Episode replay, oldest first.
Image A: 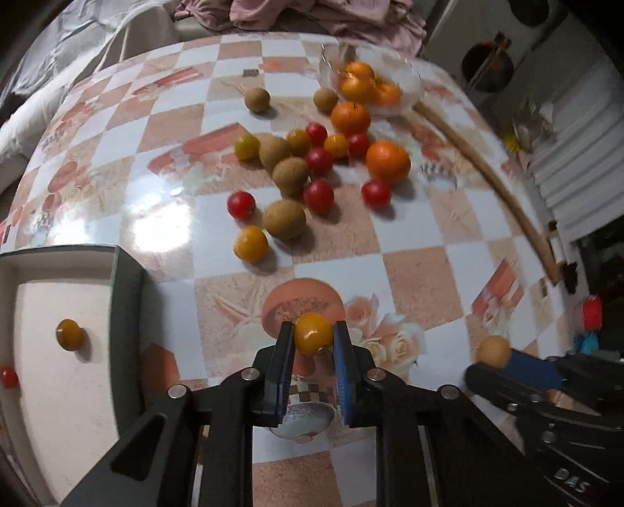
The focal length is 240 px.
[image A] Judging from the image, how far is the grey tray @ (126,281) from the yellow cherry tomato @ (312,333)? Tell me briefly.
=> Looks like 11.4cm.
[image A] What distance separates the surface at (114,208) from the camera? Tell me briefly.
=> I'd say 14.3cm.
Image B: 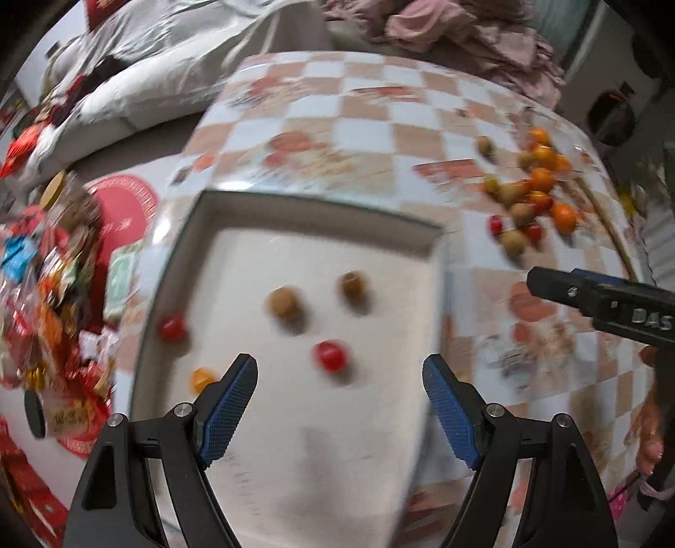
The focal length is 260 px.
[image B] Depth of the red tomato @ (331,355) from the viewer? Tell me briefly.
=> Roughly 16.7cm from the viewpoint.
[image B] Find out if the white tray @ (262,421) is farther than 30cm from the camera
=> no
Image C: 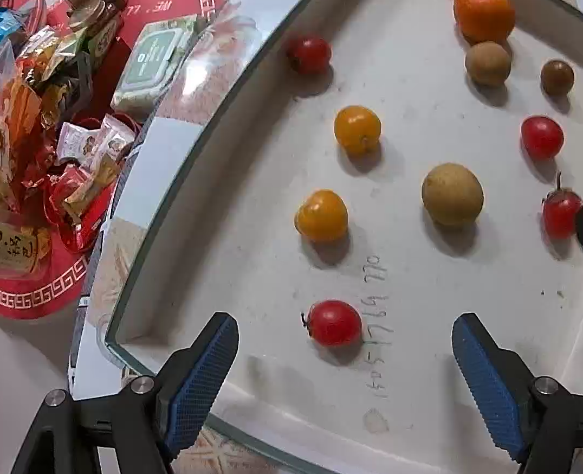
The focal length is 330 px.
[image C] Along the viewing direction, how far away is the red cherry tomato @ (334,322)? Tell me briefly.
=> Looks like 12.5cm.
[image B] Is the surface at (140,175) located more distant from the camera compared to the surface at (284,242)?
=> yes
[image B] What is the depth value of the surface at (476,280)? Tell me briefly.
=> Estimated at 21.1cm.
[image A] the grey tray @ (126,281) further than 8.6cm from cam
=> yes
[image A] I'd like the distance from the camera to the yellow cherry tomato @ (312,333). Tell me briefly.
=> The depth is 11.4cm.
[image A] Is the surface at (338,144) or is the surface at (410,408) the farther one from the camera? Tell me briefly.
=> Probably the surface at (338,144).
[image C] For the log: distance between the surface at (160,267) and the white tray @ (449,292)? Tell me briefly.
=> Around 13.0cm.
